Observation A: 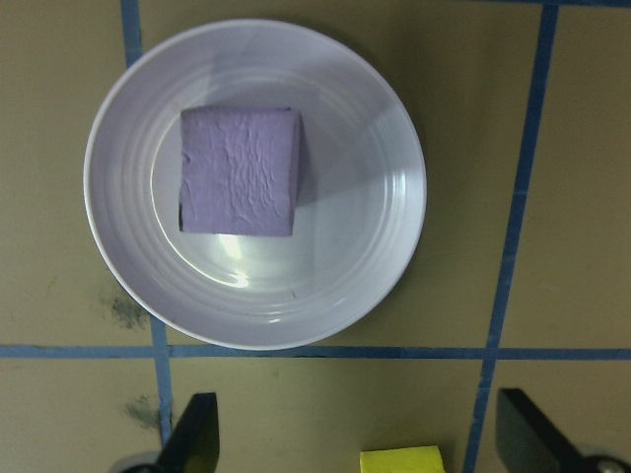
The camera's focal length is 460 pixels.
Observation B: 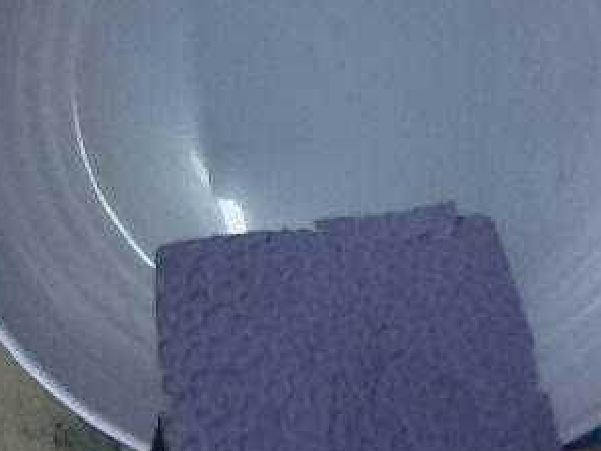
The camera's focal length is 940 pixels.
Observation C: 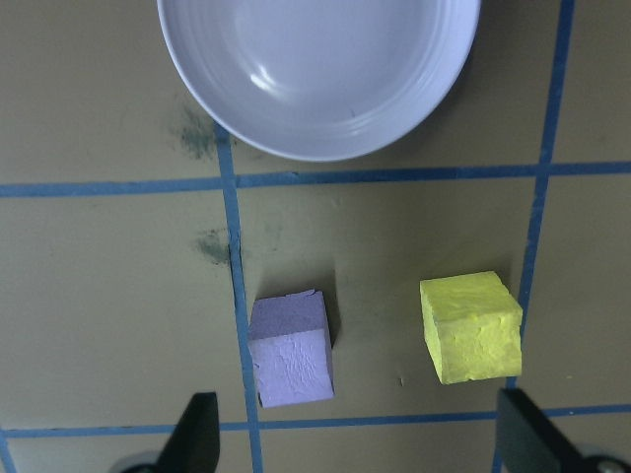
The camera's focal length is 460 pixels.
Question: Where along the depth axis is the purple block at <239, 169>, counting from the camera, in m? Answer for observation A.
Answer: approx. 0.221 m

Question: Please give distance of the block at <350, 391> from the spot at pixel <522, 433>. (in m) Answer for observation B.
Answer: approx. 0.023 m

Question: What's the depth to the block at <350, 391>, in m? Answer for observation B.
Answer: approx. 0.129 m

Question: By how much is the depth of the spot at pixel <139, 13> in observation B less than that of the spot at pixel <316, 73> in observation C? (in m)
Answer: 0.104 m

